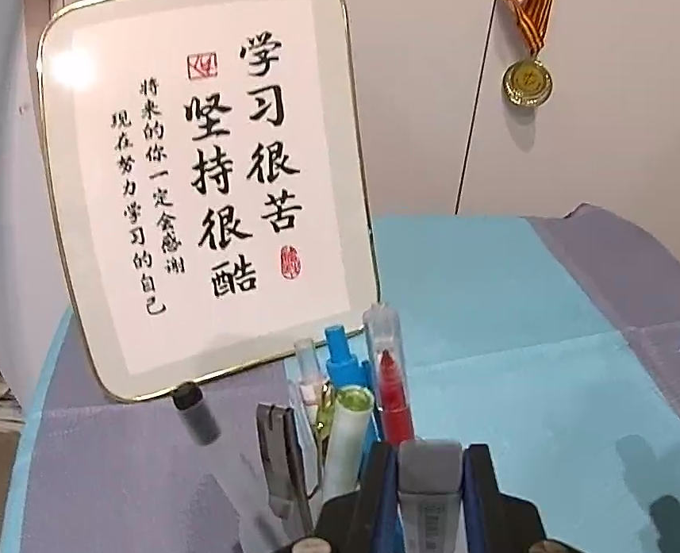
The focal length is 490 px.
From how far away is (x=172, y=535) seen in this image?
0.208 metres

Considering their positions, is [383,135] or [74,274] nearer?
[74,274]

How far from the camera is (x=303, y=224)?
29.9cm

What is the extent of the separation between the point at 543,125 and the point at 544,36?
0.429ft

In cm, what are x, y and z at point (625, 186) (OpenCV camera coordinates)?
(43.7, -15.4, 66.0)

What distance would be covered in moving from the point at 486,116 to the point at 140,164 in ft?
1.545

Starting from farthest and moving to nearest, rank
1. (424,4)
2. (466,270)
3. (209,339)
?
(424,4)
(466,270)
(209,339)

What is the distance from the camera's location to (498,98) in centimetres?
57.7

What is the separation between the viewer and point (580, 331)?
332 millimetres

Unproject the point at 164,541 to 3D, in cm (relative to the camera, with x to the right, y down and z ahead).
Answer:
(-9.3, 12.5, 20.5)

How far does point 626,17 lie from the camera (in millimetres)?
502

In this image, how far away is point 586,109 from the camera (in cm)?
58.5

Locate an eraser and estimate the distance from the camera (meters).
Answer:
(430,505), 0.102 meters

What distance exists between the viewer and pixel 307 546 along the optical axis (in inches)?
3.00

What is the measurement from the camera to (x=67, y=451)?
0.242 m

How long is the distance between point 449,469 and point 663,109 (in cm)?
71.8

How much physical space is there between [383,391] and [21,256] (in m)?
0.633

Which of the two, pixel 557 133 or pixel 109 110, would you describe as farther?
pixel 557 133
